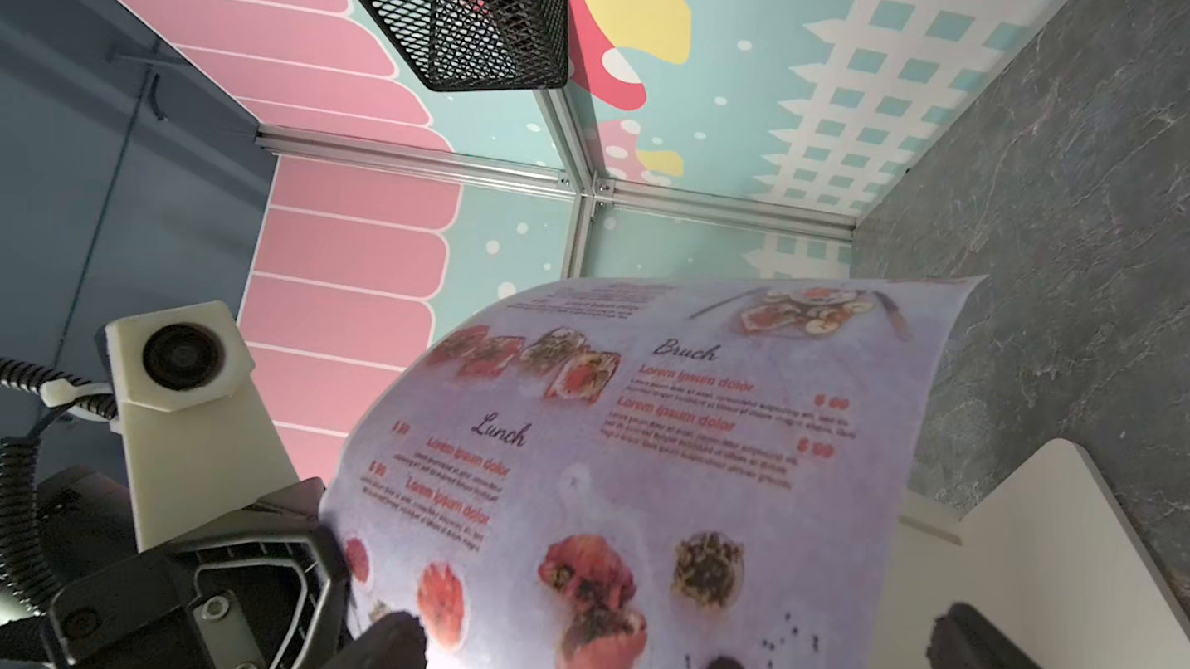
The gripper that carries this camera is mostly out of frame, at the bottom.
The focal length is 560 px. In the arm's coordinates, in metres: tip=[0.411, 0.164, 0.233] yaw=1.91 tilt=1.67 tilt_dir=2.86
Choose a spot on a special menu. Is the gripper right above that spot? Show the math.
Special menu: at (653, 508)
Spot straight below the gripper: (680, 653)
Error right in the picture ≈ 0.021 m, ignoring height (the point only appears left of the landing spot because of the viewpoint)
Error up in the picture ≈ 0.002 m
Picture right, in the arm's axes = (cos(yaw), sin(yaw)) = (cos(1.91), sin(1.91)) = (-0.333, 0.943)
Picture up, in the arm's axes = (-sin(yaw), cos(yaw)) = (-0.943, -0.333)
Move = error right * picture right + error up * picture up = 0.021 * (-0.333, 0.943) + 0.002 * (-0.943, -0.333) = (-0.009, 0.019) m
Goal = tip + move = (0.411, 0.164) + (-0.009, 0.019) = (0.402, 0.183) m
Distance to move = sqrt((-0.009)^2 + 0.019^2) = 0.021 m
Lined up (within 0.02 m)? 0.021 >= 0.02, so no
